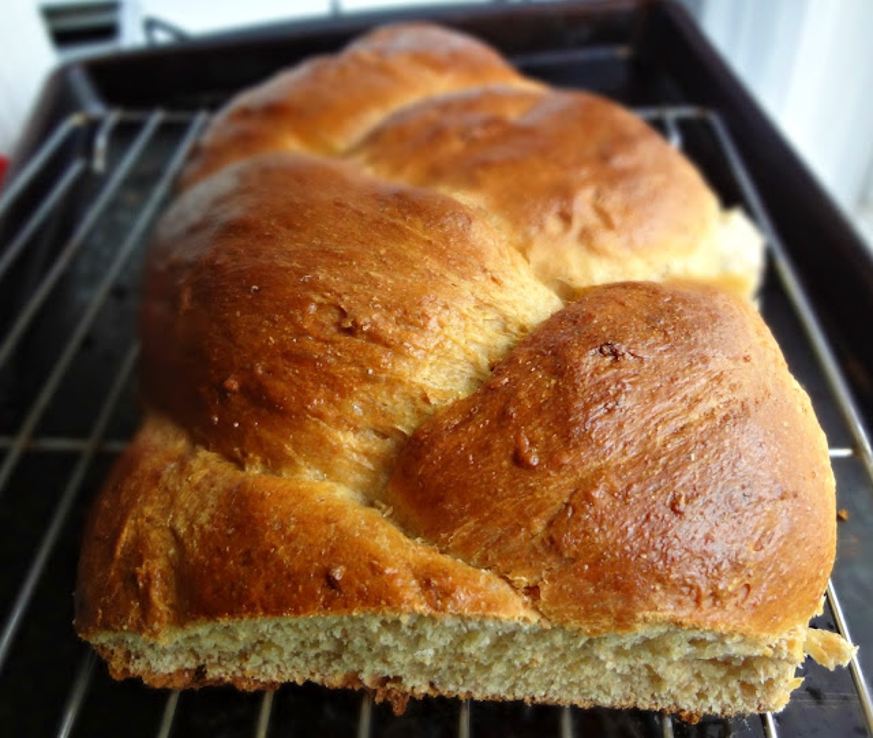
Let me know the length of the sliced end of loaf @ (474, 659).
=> around 0.146m
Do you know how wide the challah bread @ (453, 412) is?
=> I'd estimate 0.158m.
